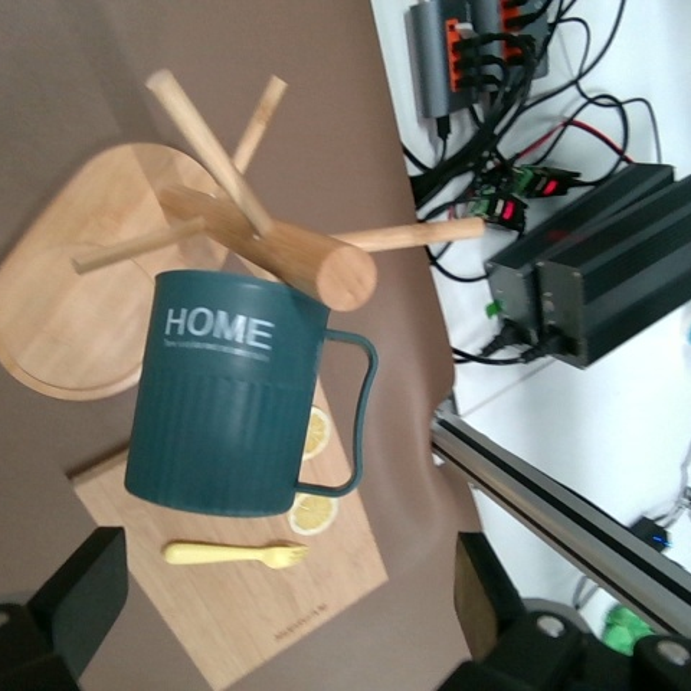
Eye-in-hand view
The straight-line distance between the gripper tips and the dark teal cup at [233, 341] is 3.6 in.
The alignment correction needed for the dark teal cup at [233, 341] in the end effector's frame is 1.1 in to the left and 2.4 in up.
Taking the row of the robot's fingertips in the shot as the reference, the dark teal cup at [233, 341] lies above it.
